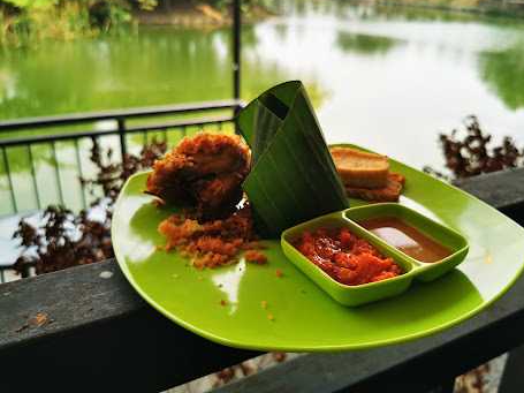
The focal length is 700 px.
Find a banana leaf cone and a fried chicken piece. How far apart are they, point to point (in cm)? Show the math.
Banana leaf cone: at (288, 160), depth ≈ 44.6 cm
Fried chicken piece: at (203, 174), depth ≈ 47.7 cm
Difference in the image plane ≈ 5.9 cm
Depth difference = 47.7 − 44.6 = 3.1 cm
Straight-line distance = √(difference in the image plane² + depth difference²) = √(5.9² + 3.1²) = 6.7 cm
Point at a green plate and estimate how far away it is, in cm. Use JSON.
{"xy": [302, 295], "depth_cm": 38.2}
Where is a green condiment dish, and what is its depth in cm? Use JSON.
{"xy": [382, 247], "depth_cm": 43.2}
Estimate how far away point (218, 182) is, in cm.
46.6
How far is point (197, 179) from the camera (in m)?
0.476
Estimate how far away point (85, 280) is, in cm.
39.7
